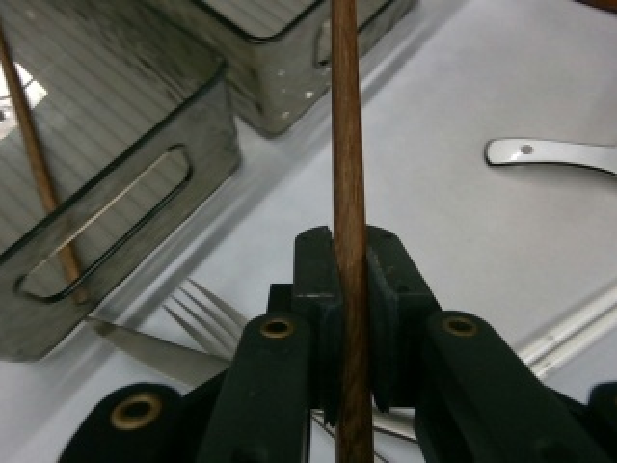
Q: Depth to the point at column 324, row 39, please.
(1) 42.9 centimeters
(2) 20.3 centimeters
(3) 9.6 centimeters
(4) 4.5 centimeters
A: (2) 20.3 centimeters
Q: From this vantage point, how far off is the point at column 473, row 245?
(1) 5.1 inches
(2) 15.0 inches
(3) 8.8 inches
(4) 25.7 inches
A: (3) 8.8 inches
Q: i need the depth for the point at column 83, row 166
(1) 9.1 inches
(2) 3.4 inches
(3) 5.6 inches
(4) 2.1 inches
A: (1) 9.1 inches
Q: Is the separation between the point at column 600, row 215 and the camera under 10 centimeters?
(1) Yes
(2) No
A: (2) No
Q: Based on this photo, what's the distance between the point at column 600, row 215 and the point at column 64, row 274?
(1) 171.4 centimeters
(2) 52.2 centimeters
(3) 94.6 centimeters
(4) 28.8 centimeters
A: (4) 28.8 centimeters
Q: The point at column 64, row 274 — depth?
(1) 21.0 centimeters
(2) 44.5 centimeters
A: (1) 21.0 centimeters
